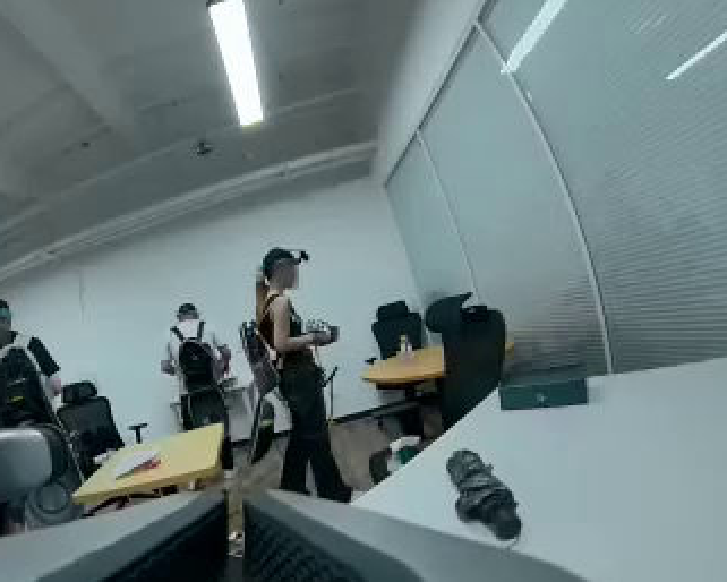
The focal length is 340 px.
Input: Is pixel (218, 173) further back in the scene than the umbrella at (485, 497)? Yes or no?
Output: Yes.
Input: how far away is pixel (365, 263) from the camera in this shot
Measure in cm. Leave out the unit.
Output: 360.7
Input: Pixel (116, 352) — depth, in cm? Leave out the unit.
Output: 297.2
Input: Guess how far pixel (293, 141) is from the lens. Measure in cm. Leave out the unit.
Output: 359.1
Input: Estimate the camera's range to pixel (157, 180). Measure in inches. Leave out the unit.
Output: 129.5
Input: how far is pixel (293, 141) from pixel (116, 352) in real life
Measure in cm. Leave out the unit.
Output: 304.7
